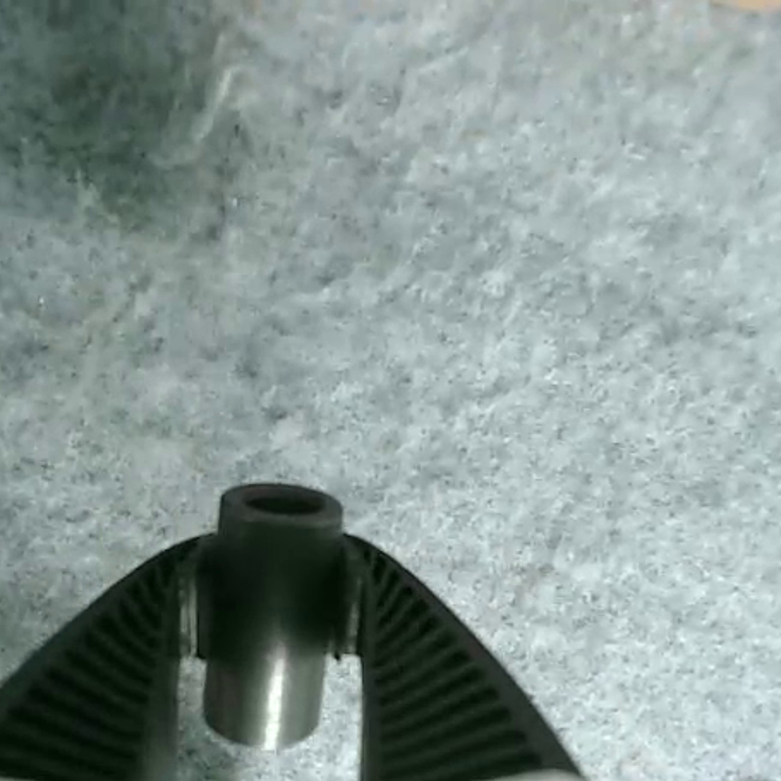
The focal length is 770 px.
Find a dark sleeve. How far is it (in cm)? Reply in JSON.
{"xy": [270, 605], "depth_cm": 11.4}
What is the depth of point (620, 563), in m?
0.23
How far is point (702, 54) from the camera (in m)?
0.20
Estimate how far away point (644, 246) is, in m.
0.21
